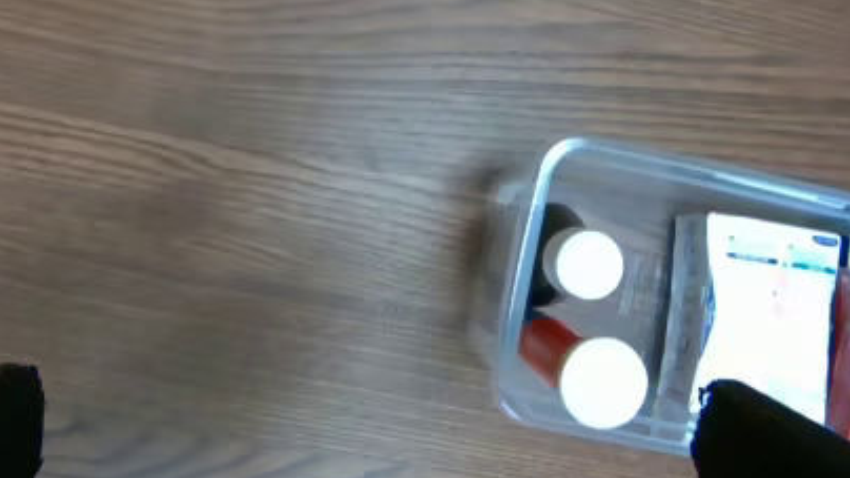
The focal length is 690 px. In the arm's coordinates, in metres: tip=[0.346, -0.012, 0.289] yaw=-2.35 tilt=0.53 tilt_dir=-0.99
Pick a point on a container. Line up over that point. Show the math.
Container: pixel (628, 188)
Where the gripper would land: (301, 253)
Offset right in the picture ≈ 0.195 m
Offset up in the picture ≈ 0.039 m
Picture right, in the arm's axes = (cos(yaw), sin(yaw)) = (cos(-2.35), sin(-2.35)) = (-0.703, -0.711)
Picture up, in the arm's axes = (-sin(yaw), cos(yaw)) = (0.711, -0.703)
Move = offset right × picture right + offset up × picture up = 0.195 × (-0.703, -0.711) + 0.039 × (0.711, -0.703) = (-0.109, -0.166) m
Goal = tip + move = (0.346, -0.012) + (-0.109, -0.166) = (0.237, -0.178) m
Distance to move = √((-0.109)² + (-0.166)²) = 0.199 m
Lined up before moving (within 0.02 m)? 0.199 ≥ 0.02, so no
